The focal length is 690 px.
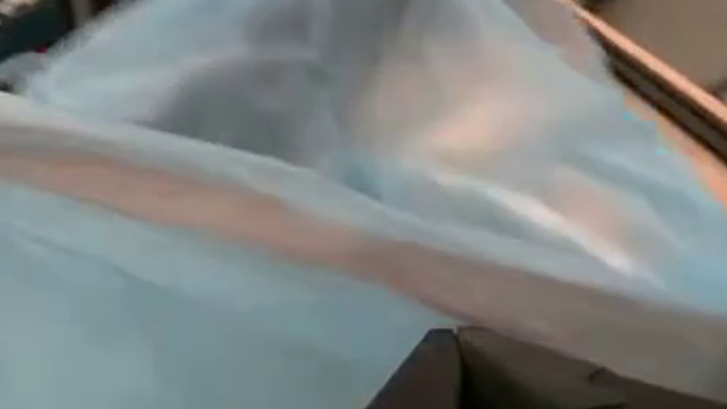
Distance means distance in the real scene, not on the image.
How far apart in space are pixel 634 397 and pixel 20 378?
132 millimetres

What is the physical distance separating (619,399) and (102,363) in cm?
11.5

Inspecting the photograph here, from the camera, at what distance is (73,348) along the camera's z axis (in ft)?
0.489

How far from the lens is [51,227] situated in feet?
0.484

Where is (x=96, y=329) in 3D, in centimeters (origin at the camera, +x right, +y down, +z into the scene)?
(-5.8, 2.7, 14.8)

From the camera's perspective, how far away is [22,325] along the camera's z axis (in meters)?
0.150

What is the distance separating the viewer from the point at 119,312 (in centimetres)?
14.7

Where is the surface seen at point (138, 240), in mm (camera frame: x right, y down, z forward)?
(-47, 8, 146)

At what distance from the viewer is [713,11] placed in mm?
2090

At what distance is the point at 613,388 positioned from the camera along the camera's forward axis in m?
0.074

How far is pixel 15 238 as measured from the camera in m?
0.148

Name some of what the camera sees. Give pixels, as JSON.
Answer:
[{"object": "pale blue bag", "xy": [280, 212]}]

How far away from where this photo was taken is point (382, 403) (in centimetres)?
7.7
